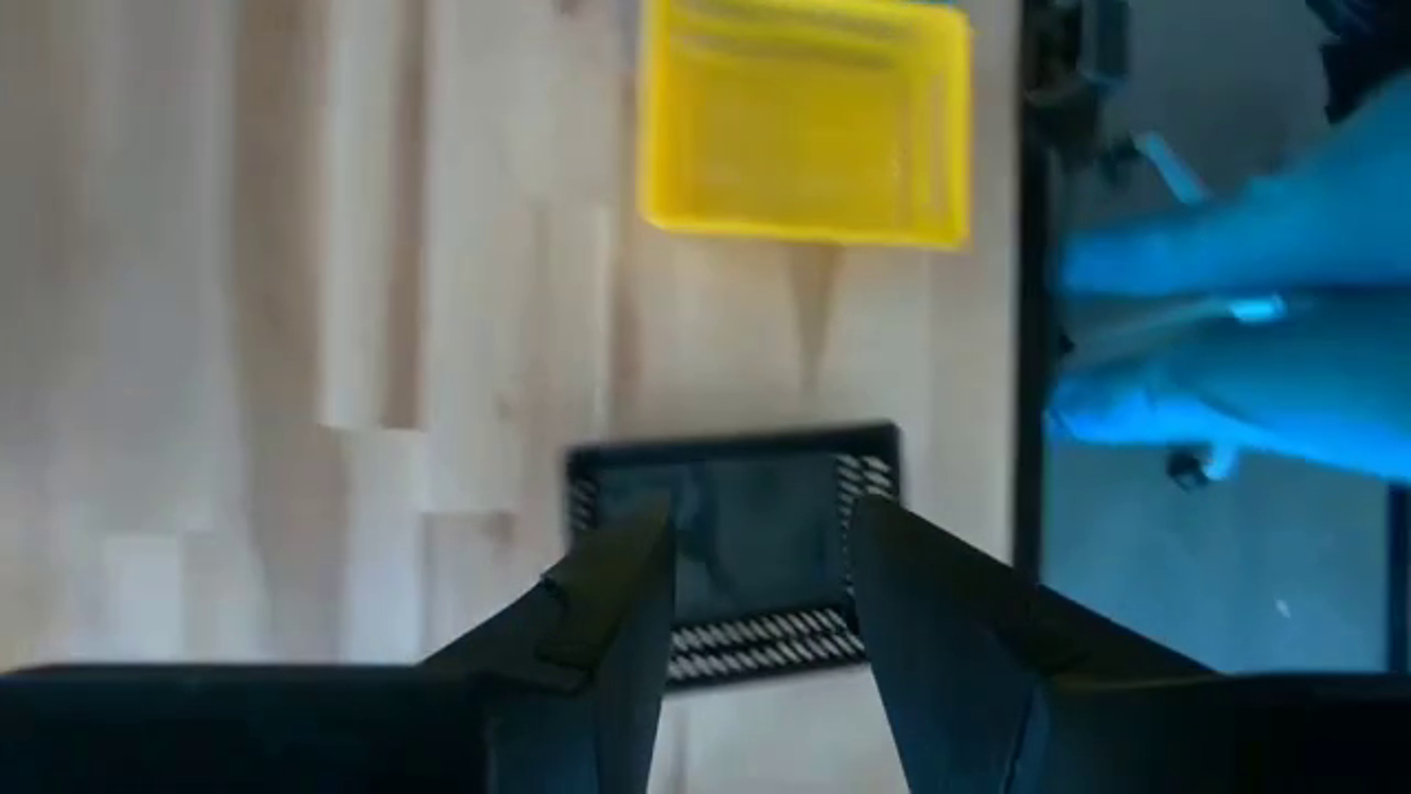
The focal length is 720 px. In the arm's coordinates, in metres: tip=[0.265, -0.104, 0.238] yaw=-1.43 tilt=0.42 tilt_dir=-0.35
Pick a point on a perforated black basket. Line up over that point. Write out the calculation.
Perforated black basket: at (735, 550)
Spot straight below the gripper: (629, 453)
Gap right in the image ~ 0.054 m
Gap up in the image ~ -0.051 m
Image right, in the arm's axes = (cos(yaw), sin(yaw)) = (cos(-1.43), sin(-1.43)) = (0.140, -0.990)
Image up, in the arm's axes = (-sin(yaw), cos(yaw)) = (0.990, 0.140)
Move = gap right * image right + gap up * image up = 0.054 * (0.140, -0.990) + (-0.051) * (0.990, 0.140) = (-0.043, -0.061) m
New position = tip + move = (0.265, -0.104) + (-0.043, -0.061) = (0.222, -0.165) m
Distance to move = sqrt((-0.043)**2 + (-0.061)**2) = 0.075 m
Lined up already (within 0.02 m)? 0.075 >= 0.02, so no
